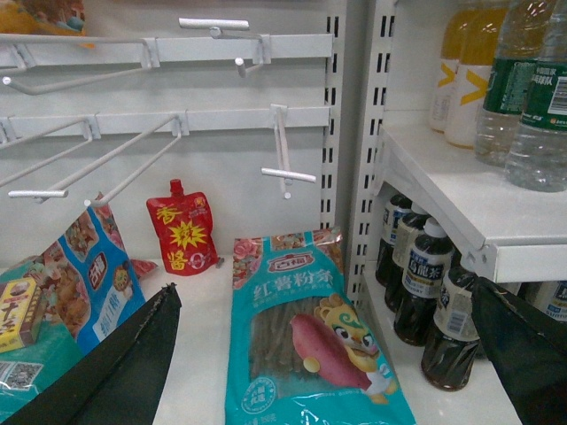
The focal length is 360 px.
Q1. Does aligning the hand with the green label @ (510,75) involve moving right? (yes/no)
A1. yes

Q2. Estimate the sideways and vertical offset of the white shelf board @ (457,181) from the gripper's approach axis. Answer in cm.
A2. right by 17.2 cm; down by 8.8 cm

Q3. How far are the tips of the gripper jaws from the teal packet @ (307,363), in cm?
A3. 34.5 cm

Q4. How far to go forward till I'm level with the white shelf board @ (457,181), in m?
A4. 0.273 m

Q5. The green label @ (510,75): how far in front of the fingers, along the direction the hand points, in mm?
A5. 321 mm

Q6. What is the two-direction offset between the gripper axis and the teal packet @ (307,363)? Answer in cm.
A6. right by 1.2 cm; down by 28.3 cm

